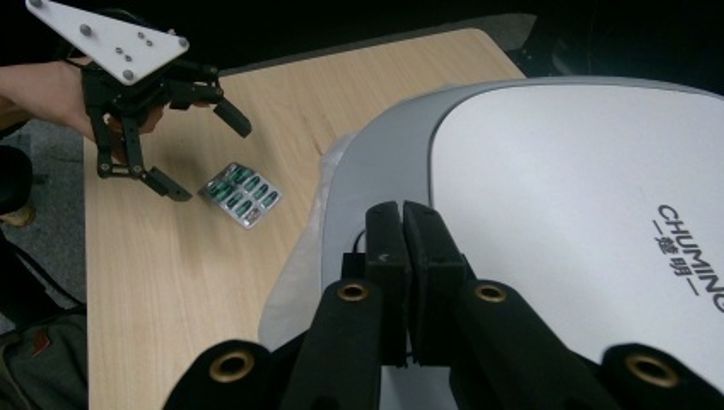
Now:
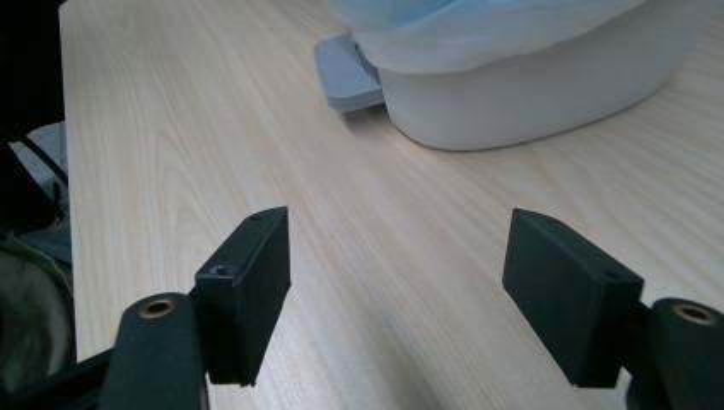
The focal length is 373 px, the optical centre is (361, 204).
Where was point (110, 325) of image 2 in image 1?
out of view
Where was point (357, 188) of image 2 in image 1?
out of view
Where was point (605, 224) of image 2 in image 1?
out of view
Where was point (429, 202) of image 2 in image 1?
out of view
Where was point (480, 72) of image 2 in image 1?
out of view
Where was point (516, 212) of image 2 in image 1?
on the gripper
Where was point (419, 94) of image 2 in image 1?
out of view
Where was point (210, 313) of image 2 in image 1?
on the gripper
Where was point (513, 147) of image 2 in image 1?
out of view
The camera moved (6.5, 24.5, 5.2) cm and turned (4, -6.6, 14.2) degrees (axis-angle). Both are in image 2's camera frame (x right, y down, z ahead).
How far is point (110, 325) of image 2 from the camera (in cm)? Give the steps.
Match in image 1: out of view, so can't triangulate
Depth by eye ≈ 18.6 cm
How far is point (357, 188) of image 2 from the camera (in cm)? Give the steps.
Match in image 1: out of view, so can't triangulate
Depth by eye ≈ 20.8 cm
